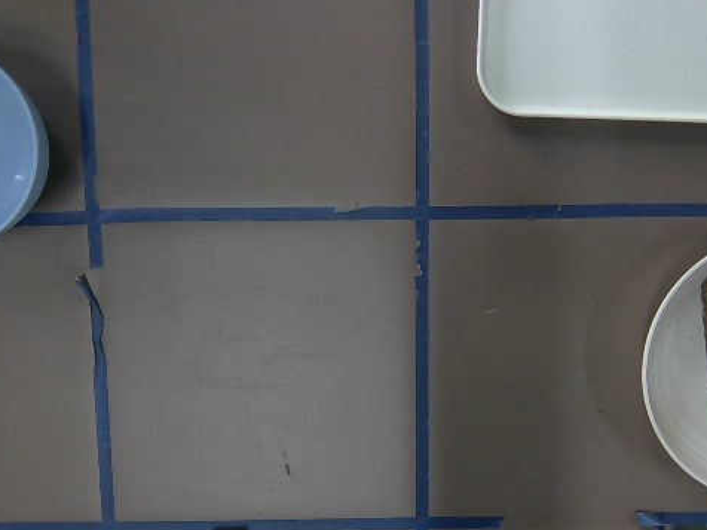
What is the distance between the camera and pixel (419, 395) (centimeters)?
51.7
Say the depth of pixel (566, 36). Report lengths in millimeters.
491
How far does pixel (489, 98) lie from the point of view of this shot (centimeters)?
48.8
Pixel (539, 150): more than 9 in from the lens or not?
Yes.
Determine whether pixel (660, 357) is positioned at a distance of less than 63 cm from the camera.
Yes.
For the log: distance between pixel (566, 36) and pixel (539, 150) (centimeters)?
8.3
